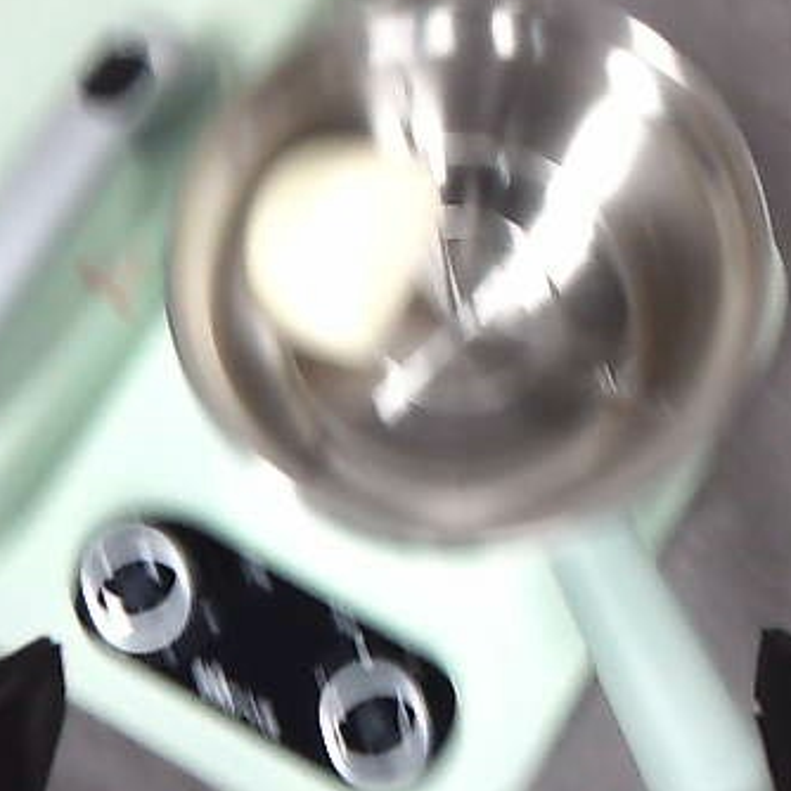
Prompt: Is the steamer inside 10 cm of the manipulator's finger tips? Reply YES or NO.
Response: NO

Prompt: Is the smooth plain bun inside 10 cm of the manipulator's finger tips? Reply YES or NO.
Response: NO

